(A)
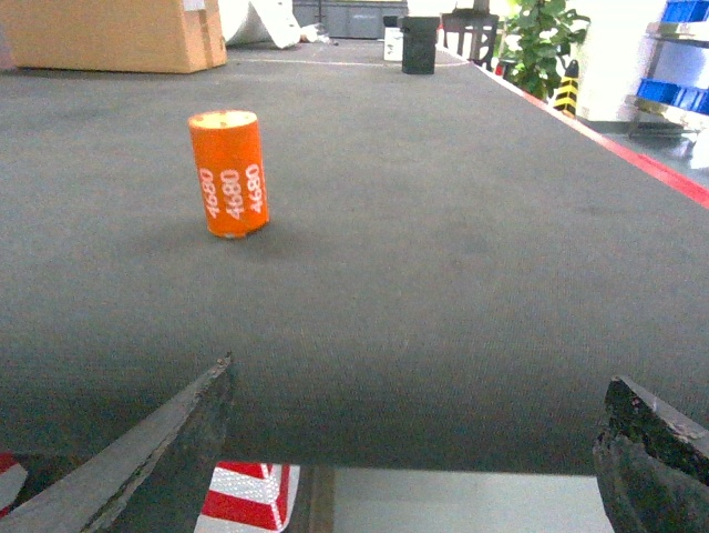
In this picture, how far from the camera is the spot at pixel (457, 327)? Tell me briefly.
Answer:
It's roughly 247mm from the lens.
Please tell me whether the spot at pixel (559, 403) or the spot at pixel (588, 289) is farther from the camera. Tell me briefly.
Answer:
Looks like the spot at pixel (588, 289).
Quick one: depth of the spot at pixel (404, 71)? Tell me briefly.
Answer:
I'd estimate 1199mm.
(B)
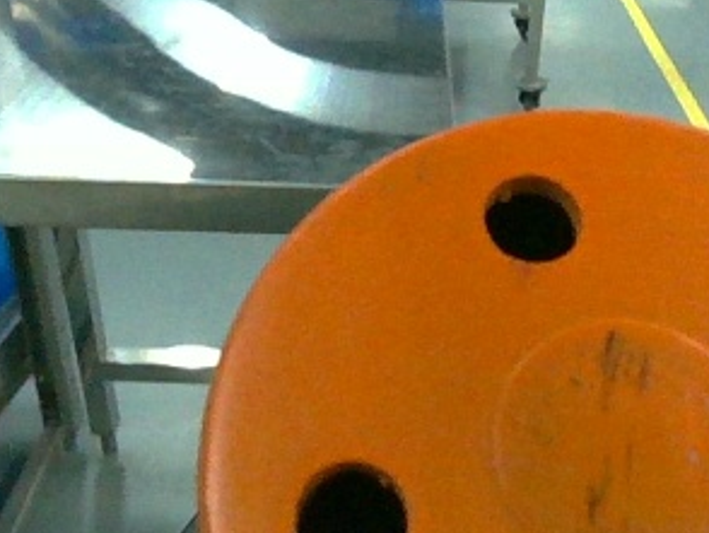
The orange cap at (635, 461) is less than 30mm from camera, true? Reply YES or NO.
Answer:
NO.
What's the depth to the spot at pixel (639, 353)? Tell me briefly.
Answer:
77mm.
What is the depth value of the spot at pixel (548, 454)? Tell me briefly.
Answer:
75mm or so.
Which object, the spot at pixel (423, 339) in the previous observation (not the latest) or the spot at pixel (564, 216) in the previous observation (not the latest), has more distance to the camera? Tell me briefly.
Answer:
The spot at pixel (564, 216) in the previous observation (not the latest) is deeper.
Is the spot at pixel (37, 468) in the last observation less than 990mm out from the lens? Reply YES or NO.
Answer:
NO.
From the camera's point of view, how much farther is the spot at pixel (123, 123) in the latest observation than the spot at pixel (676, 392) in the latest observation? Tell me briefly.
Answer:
Depth difference is 671mm.
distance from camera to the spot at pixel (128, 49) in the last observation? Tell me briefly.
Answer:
That's 899mm.
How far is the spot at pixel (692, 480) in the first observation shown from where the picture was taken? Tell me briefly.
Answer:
The depth is 70mm.
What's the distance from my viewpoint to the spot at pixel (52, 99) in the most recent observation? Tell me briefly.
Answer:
785mm from the camera.
